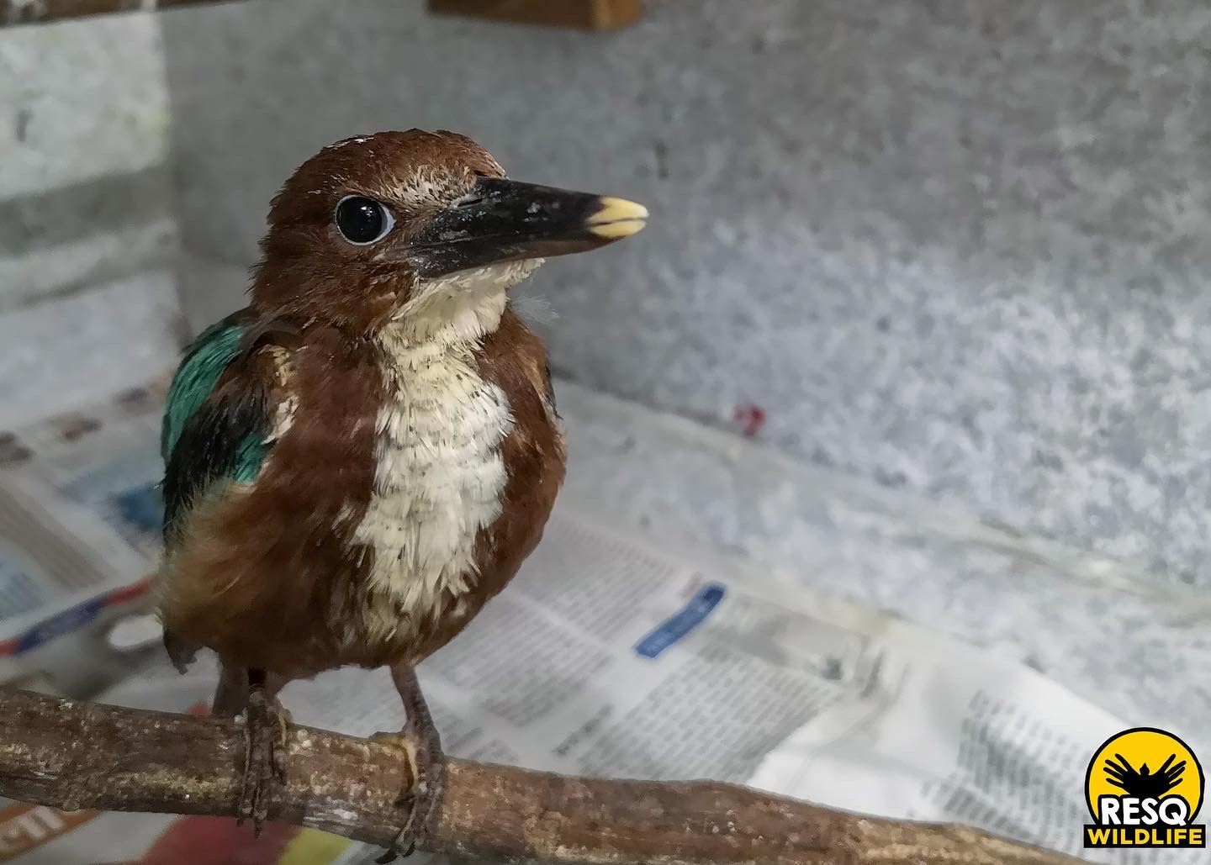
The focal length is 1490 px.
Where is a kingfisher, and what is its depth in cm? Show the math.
Pixel: (367, 432)
Opposite edges: (240, 820), (458, 135)
Apparent size = sqrt((458 - 240)^2 + (820 - 135)^2) = 719 px
Actual size ≈ 14.5 cm
Distance from the camera = focal length * actual size / apparent size = 1490 * 14.5 / 719 = 30.0 cm
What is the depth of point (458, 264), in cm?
29.1
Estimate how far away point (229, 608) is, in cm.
31.0
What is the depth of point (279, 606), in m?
0.306
